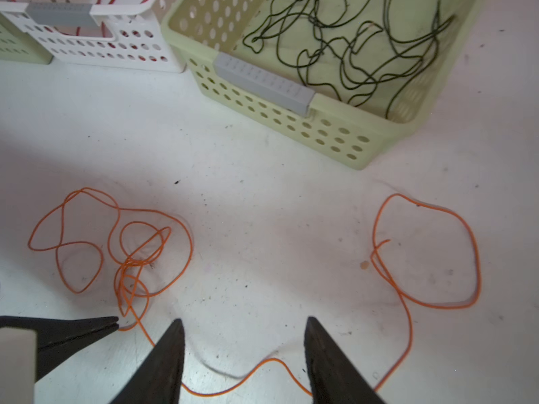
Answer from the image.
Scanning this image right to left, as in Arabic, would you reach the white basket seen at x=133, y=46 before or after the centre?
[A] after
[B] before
[A]
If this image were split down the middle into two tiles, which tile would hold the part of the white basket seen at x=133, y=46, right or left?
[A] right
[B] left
[B]
